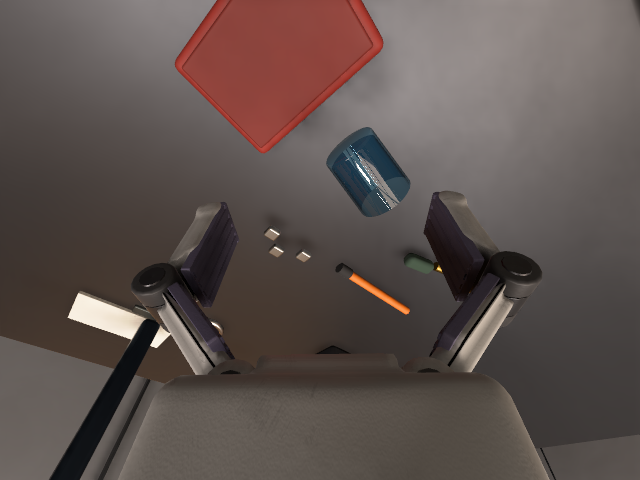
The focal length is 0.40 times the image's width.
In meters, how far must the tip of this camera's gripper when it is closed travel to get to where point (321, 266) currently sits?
0.255

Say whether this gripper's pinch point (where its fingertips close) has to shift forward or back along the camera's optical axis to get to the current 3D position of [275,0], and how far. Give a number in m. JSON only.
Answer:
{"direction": "forward", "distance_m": 0.049}

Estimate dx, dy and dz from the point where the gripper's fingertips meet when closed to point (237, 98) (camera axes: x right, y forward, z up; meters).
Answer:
(-0.073, 0.091, 0.106)

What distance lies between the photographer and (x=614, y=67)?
0.712 ft

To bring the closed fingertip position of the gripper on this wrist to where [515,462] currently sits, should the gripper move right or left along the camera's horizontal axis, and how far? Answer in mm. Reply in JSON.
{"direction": "right", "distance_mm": 26}

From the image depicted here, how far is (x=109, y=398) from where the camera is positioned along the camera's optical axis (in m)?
0.390

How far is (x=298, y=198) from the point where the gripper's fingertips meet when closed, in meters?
0.181

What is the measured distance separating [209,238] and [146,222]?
0.948 feet

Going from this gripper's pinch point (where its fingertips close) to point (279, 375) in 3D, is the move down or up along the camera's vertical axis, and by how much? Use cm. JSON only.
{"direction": "down", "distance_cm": 4.0}

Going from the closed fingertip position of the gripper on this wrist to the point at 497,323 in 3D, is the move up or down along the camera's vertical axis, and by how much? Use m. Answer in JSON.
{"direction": "down", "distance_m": 0.037}

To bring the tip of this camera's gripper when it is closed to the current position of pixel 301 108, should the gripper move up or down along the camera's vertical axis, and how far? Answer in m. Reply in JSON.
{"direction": "up", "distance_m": 0.100}

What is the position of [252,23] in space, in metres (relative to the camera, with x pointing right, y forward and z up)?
(-0.048, 0.194, 0.154)

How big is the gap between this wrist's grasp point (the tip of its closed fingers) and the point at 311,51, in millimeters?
146

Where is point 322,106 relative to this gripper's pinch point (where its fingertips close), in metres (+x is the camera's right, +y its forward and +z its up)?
(-0.002, 0.109, 0.108)

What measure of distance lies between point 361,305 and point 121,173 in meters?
0.368

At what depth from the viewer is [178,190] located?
310 mm

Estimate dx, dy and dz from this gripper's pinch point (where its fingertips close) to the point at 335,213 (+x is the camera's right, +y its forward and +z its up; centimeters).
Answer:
(1.4, 18.7, 2.0)

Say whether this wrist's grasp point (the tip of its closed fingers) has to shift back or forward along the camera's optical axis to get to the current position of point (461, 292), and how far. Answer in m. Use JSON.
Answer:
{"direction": "back", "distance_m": 0.032}

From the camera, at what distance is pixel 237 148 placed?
0.274 meters

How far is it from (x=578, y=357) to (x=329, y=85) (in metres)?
0.687
